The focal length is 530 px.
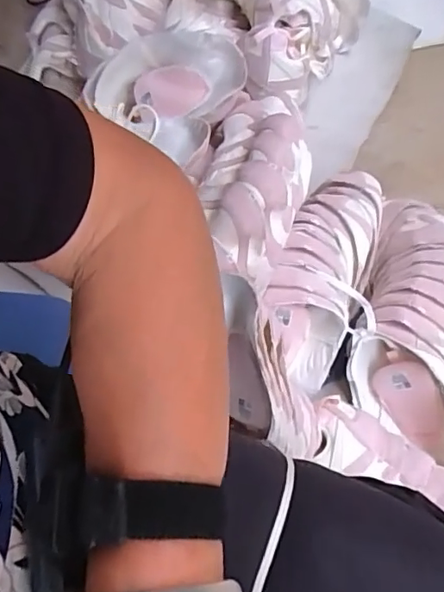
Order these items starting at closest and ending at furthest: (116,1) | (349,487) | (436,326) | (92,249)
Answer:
(92,249) < (349,487) < (436,326) < (116,1)

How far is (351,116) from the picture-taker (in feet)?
3.51

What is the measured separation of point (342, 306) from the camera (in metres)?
0.72

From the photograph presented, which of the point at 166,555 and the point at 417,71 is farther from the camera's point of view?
the point at 417,71

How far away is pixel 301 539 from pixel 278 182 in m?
0.40

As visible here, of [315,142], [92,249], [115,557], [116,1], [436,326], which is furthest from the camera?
[315,142]

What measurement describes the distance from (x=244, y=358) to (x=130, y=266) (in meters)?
0.40

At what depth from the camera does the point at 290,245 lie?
752mm

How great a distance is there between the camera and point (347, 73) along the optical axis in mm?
1101

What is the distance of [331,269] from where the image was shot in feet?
2.39

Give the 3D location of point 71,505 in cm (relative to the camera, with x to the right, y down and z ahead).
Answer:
(-6.5, 9.0, 22.8)

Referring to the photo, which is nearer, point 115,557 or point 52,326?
point 115,557

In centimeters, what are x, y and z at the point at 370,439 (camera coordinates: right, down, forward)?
(17.5, 17.0, 64.6)

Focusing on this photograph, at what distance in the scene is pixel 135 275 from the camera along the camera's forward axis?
21.6cm

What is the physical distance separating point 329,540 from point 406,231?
579 millimetres

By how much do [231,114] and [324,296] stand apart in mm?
293

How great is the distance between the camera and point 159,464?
20.4 centimetres

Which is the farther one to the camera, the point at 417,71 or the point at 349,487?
the point at 417,71

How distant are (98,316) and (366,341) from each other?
22.94 inches

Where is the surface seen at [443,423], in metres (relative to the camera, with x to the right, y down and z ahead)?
(0.288, 0.166, 0.717)

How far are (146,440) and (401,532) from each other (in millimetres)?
207

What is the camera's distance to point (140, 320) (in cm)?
21.3

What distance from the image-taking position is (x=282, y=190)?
619mm
